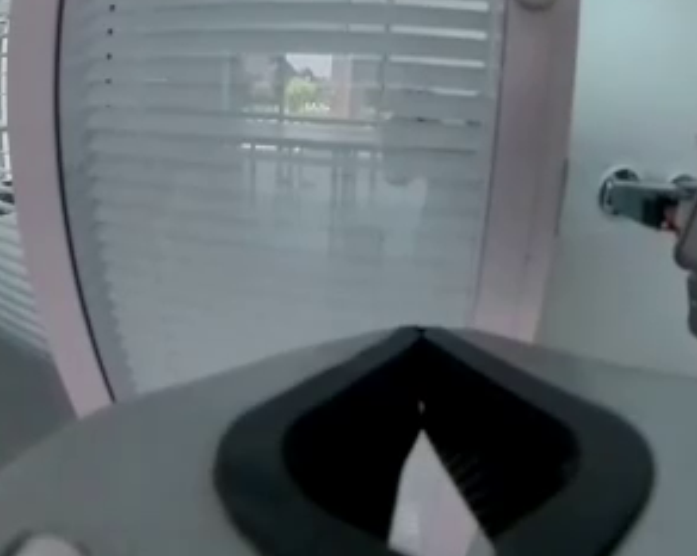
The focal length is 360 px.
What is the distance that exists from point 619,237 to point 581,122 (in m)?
0.106

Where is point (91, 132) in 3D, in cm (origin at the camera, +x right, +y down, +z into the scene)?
(-23.5, -11.2, 27.4)

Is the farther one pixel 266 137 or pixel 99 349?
pixel 99 349

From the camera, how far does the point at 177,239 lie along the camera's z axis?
1.002 ft

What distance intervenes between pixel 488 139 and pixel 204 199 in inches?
8.82

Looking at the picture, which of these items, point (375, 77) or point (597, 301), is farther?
point (597, 301)

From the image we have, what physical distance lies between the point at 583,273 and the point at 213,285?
31.7 cm

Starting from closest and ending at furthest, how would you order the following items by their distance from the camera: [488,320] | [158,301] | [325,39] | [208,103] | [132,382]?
[325,39] → [208,103] → [488,320] → [158,301] → [132,382]

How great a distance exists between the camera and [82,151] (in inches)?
11.10

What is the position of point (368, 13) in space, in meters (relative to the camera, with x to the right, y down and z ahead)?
(0.009, -0.171, 0.191)

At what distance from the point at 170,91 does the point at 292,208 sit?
135 millimetres

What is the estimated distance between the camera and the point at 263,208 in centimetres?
27.5

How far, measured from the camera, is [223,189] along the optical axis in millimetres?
274

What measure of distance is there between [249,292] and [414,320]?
0.139 m

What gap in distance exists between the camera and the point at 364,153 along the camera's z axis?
23.9 cm

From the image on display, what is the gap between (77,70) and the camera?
0.245m

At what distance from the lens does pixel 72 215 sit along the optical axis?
300 millimetres

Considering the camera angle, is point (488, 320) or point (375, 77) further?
point (488, 320)

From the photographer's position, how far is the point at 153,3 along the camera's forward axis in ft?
0.697

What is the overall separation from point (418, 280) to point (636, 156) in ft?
0.665

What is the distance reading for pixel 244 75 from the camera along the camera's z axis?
0.748ft

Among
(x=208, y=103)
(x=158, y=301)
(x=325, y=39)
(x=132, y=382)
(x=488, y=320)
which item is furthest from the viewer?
(x=132, y=382)

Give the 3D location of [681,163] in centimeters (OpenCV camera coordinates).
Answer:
(27.5, -7.4, 21.4)
